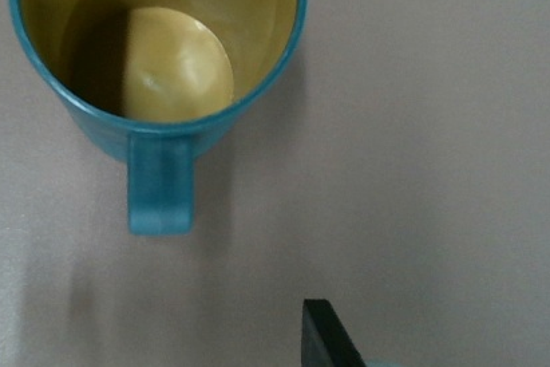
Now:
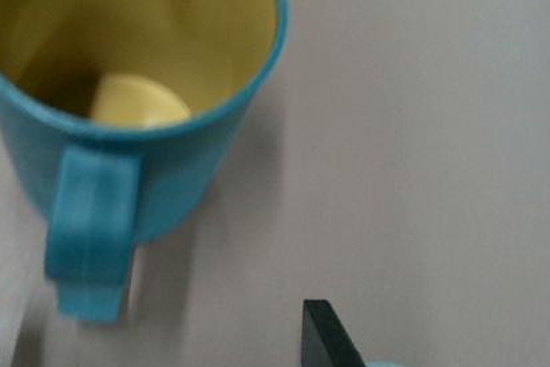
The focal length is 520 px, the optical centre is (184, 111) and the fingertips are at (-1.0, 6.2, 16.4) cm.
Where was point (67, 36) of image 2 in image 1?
out of view
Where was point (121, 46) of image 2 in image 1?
out of view
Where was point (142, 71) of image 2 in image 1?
[167, 4]
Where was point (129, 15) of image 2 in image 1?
out of view
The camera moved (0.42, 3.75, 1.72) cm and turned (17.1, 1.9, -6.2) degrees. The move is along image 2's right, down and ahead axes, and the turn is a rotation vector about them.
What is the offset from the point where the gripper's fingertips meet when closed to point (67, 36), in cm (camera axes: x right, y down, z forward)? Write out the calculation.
Same point in image 1: out of view, so can't triangulate
Estimated depth ≈ 19.2 cm
Right of the camera = (x - centre x) * depth / focal length = (67 - 184) * 19.2 / 520 = -4.3 cm
Down from the camera = (y - centre y) * depth / focal length = (36 - 111) * 19.2 / 520 = -2.8 cm
From the fingertips = (right, down, depth) - fingertips = (-4.3, -2.8, 19.2) - (-1.0, 6.2, 16.4) = (-3.3, -9.0, 2.8) cm
Would closing now pinch that exact spot? no
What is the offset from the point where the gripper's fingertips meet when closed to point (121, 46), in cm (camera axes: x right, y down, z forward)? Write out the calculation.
Same point in image 1: out of view, so can't triangulate
Estimated depth ≈ 20.9 cm
Right of the camera = (x - centre x) * depth / focal length = (121 - 184) * 20.9 / 520 = -2.5 cm
Down from the camera = (y - centre y) * depth / focal length = (46 - 111) * 20.9 / 520 = -2.6 cm
From the fingertips = (right, down, depth) - fingertips = (-2.5, -2.6, 20.9) - (-1.0, 6.2, 16.4) = (-1.5, -8.8, 4.5) cm
Would closing now pinch that exact spot? no
